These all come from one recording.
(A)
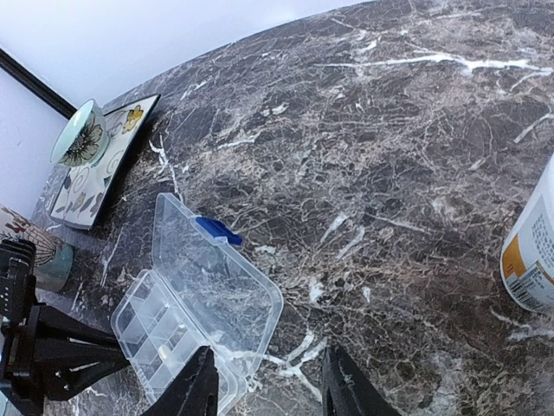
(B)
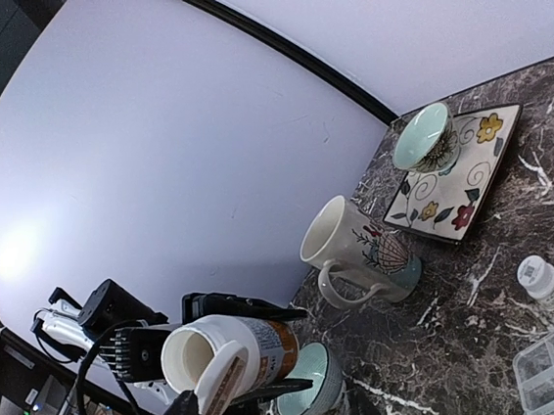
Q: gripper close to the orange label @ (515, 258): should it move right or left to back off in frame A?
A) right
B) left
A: B
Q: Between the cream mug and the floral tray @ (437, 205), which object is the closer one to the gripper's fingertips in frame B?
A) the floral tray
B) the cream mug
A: B
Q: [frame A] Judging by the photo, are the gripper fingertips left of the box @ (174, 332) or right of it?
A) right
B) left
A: A
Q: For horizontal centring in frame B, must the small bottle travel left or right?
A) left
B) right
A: A
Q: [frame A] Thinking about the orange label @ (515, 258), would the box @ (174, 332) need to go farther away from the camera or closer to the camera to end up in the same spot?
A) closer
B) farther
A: A
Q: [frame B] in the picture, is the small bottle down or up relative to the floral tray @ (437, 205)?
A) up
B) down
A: B
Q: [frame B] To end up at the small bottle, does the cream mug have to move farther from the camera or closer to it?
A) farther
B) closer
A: B
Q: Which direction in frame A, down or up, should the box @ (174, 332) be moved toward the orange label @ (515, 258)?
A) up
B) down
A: A
